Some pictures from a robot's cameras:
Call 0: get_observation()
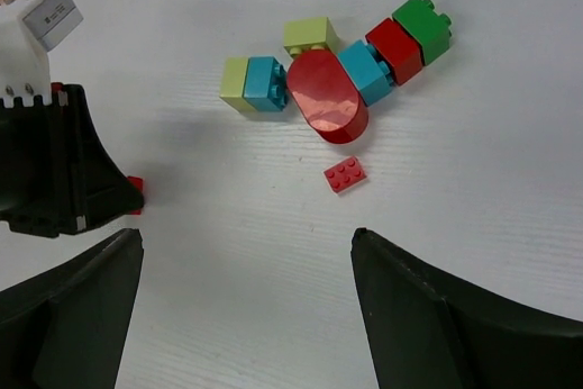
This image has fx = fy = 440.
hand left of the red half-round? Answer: Yes.
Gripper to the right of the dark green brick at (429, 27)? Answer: No.
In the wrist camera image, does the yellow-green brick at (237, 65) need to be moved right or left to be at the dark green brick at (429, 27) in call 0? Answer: Right.
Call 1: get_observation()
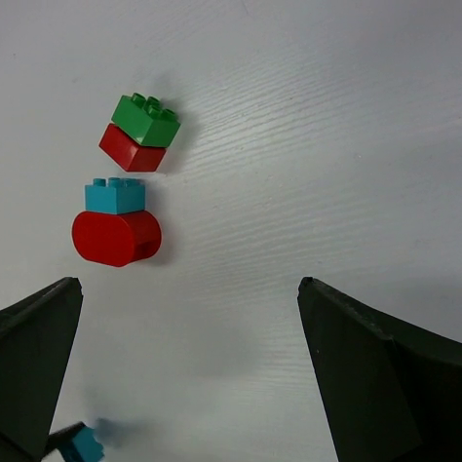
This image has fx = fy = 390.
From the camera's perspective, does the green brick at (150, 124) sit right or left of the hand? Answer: Left.
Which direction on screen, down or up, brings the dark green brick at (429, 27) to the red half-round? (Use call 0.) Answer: Down.
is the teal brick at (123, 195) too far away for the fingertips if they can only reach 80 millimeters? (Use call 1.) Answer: Yes.
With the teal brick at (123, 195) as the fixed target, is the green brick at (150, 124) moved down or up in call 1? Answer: Down.
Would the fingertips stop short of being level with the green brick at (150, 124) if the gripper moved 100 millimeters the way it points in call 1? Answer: Yes.
